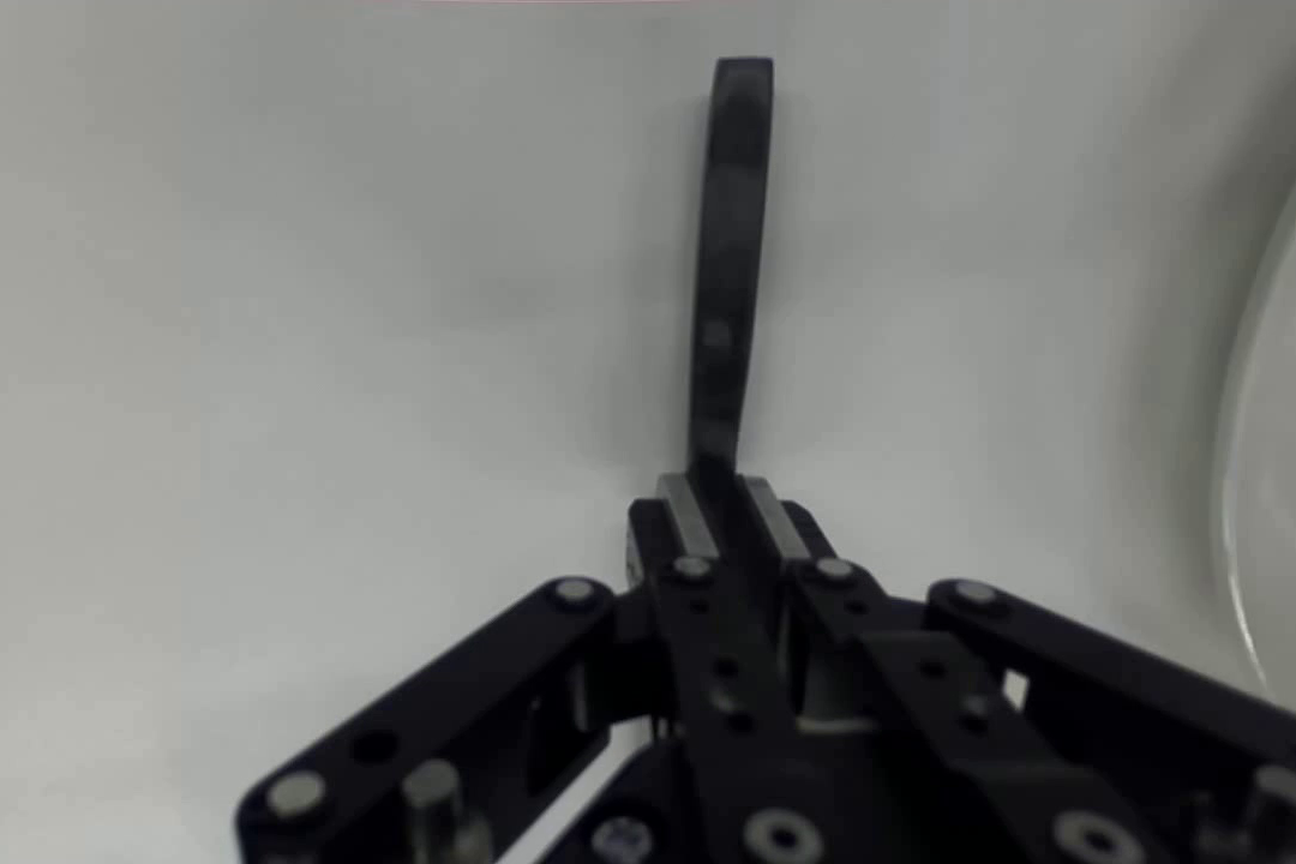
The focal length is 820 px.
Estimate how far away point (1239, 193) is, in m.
0.154
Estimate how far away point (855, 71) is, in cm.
14.6
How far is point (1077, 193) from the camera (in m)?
0.154
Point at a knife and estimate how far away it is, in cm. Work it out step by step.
Position in the image: (731, 259)
Edge pixels: (709, 458), (746, 57)
Apparent span = sqrt((746 - 709)^2 + (458 - 57)^2) = 403 px
Actual span ≈ 7.2 cm
Depth = focal length * actual span / apparent span = 820 * 7.2 / 403 = 14.7 cm
